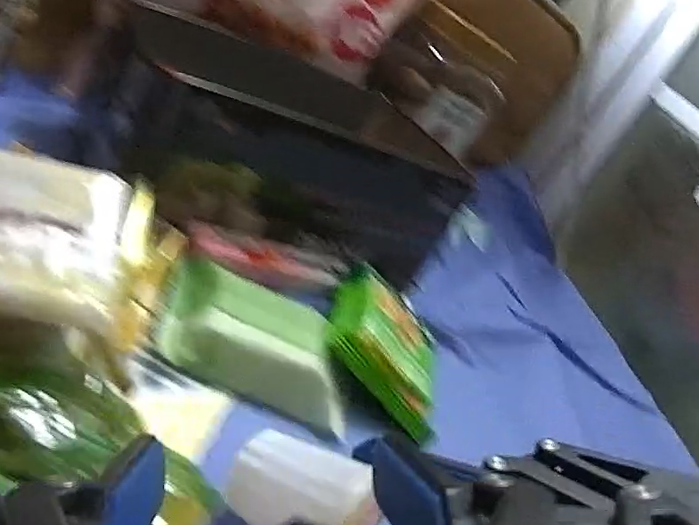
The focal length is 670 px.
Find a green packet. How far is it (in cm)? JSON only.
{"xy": [378, 340], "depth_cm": 29.1}
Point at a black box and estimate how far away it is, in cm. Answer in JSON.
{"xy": [314, 159], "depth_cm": 30.9}
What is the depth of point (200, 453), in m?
0.225
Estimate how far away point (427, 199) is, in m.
0.354
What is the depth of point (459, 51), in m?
0.470
